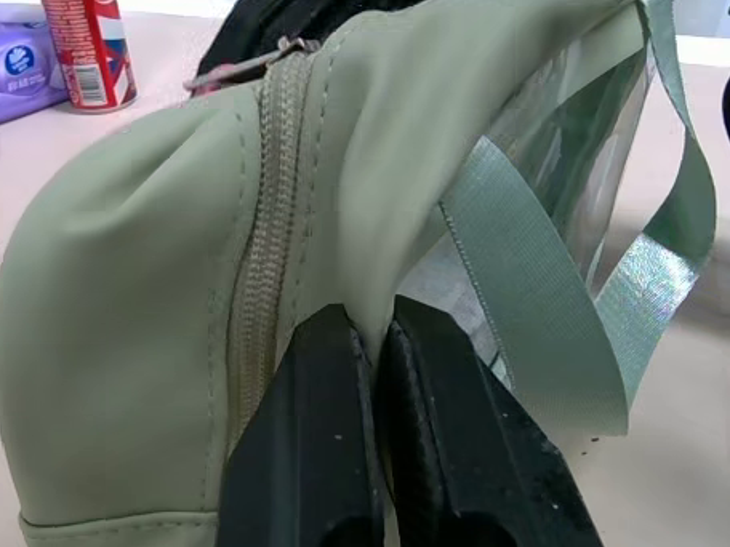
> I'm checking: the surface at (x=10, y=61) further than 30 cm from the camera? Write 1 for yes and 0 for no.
1
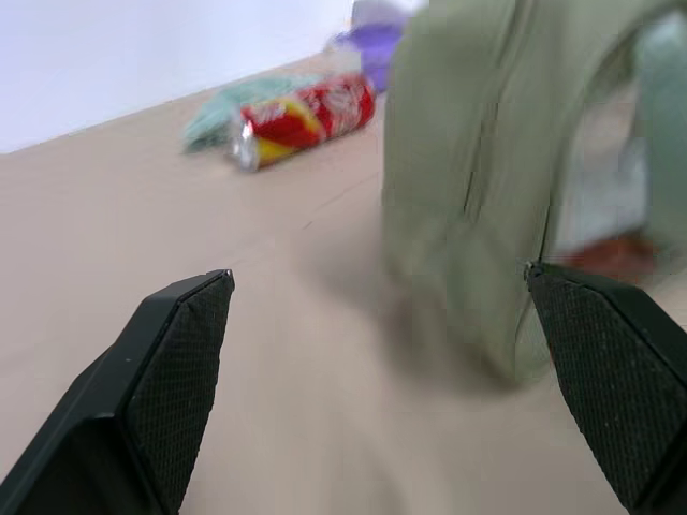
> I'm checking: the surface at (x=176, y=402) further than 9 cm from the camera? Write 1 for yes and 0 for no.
0
